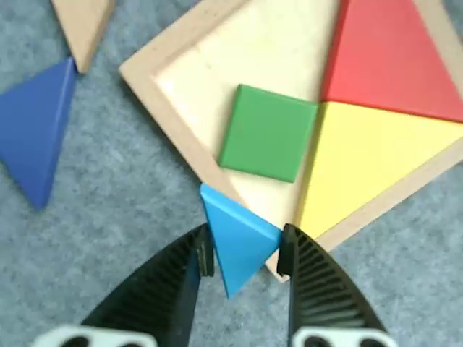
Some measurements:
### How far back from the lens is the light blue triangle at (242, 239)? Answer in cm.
About 11.2 cm from the camera.

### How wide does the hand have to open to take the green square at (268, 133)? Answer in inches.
Probably around 1.4 in.

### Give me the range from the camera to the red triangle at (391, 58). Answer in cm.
The camera is 13.5 cm from the red triangle at (391, 58).

